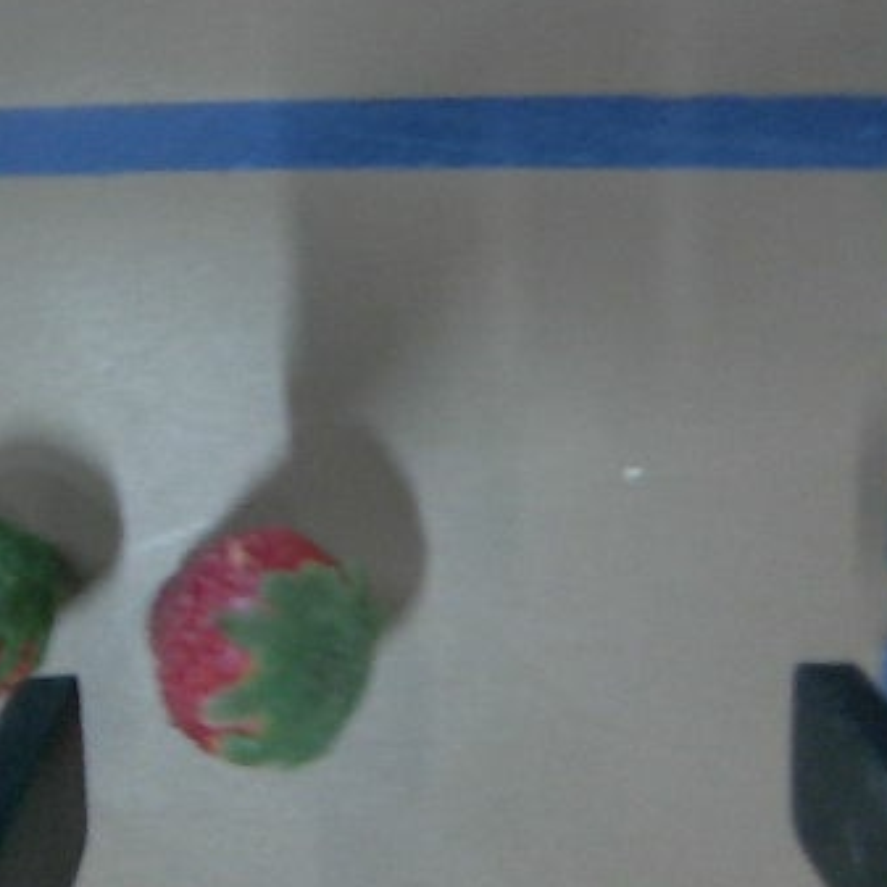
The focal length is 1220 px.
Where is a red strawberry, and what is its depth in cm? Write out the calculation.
Position in the image: (261, 627)
Edge pixels: (196, 740), (323, 550)
Size in pixels = √((323 - 196)² + (740 - 550)²) = 229 px
Physical size ≈ 3.1 cm
Distance = focal length · physical size / size in pixels = 1220 · 3.1 / 229 = 16.5 cm
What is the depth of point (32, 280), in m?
0.184
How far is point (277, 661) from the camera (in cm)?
16.2
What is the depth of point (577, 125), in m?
0.165
